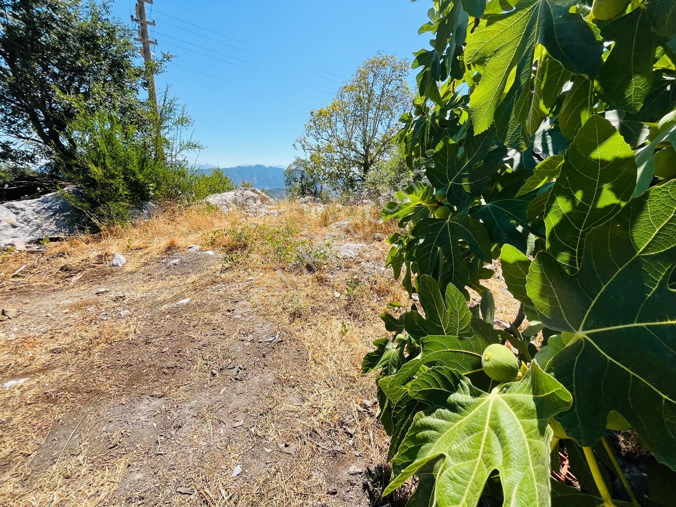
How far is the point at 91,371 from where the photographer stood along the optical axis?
216 cm

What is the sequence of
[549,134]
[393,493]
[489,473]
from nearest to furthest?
1. [489,473]
2. [549,134]
3. [393,493]

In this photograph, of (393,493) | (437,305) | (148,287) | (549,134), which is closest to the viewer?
(437,305)

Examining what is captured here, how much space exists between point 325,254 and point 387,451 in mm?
2636

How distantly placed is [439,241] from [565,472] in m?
0.89

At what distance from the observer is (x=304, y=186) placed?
595 inches

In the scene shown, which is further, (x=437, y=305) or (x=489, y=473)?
(x=437, y=305)

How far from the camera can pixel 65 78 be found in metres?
6.39

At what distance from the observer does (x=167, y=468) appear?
147cm

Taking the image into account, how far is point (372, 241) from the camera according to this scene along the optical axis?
185 inches

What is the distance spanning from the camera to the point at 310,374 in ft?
6.72

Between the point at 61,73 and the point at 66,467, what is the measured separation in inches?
339

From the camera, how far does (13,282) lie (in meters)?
3.45

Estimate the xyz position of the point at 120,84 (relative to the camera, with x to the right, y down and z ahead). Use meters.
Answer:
(-5.31, -4.13, 6.80)

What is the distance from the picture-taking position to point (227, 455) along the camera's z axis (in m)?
1.53

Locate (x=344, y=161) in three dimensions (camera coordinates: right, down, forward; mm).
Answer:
(359, -4758, 14359)

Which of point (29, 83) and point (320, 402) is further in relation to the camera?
point (29, 83)

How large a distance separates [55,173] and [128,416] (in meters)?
6.85

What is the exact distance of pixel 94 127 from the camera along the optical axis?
4.79 m

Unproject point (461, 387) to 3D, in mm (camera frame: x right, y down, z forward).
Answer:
(208, 227, 471)

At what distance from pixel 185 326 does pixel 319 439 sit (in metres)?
1.72

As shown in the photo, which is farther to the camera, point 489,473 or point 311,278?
point 311,278

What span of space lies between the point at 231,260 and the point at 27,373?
207 centimetres
